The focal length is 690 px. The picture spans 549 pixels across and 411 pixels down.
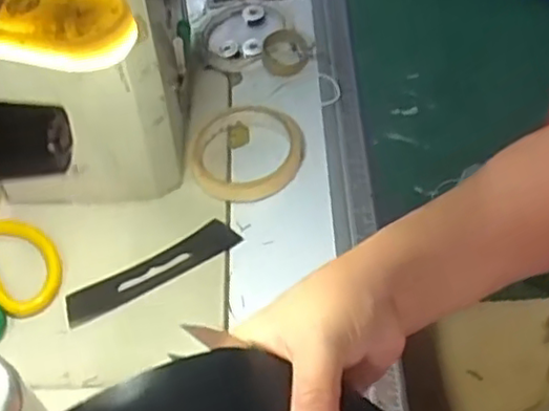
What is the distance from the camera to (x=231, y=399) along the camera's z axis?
28.4cm

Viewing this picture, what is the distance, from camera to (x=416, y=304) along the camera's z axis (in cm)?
34.4

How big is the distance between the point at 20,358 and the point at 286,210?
8.35 inches

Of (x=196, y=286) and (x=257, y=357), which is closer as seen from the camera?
(x=257, y=357)

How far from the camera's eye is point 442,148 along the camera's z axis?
156.2 centimetres

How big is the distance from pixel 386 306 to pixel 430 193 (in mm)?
1112

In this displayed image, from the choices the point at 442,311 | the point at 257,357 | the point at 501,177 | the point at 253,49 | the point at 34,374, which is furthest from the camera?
the point at 253,49

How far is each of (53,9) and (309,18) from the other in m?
0.435

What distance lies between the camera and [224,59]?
24.49 inches

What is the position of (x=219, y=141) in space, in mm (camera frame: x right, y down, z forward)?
(-46, -54, 582)

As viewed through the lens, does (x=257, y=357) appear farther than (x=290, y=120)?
No

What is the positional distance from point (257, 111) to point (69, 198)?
164 millimetres

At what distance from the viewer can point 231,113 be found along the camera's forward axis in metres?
0.568

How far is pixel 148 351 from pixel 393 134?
45.49 inches

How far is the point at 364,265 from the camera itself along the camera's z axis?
1.075 feet

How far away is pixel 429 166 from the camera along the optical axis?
1571 millimetres

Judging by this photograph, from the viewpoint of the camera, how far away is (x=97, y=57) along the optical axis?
0.232 metres

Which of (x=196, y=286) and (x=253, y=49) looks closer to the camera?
(x=196, y=286)

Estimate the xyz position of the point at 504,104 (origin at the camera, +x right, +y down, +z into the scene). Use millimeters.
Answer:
(523, -231, 1548)

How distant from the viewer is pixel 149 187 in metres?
0.529

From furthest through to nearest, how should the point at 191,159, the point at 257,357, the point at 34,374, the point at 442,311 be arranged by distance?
the point at 191,159
the point at 34,374
the point at 442,311
the point at 257,357

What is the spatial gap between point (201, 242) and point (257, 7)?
0.856 ft

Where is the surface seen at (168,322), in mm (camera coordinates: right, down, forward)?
(-73, 81, 479)
